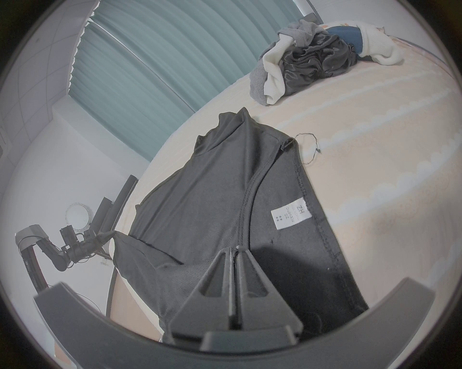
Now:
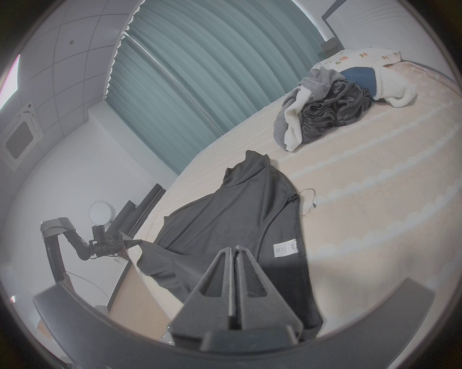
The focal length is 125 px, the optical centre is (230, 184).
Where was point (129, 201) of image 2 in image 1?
[104, 198]
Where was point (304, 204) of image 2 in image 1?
[303, 151]
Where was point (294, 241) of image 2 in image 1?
[301, 201]
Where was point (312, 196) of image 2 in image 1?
[313, 141]
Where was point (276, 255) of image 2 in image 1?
[277, 226]
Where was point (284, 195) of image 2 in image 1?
[273, 146]
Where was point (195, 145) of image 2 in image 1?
[166, 128]
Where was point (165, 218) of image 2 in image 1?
[137, 206]
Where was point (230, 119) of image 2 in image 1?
[202, 97]
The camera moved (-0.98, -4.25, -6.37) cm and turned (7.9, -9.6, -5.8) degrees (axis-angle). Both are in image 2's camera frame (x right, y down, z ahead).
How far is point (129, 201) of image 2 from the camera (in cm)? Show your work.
In image 1: (104, 198)
Lens distortion: too large to triangulate
Estimated depth ≈ 195.4 cm
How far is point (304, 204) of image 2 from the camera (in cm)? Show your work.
In image 1: (303, 151)
Lens distortion: too large to triangulate
Estimated depth ≈ 18.1 cm
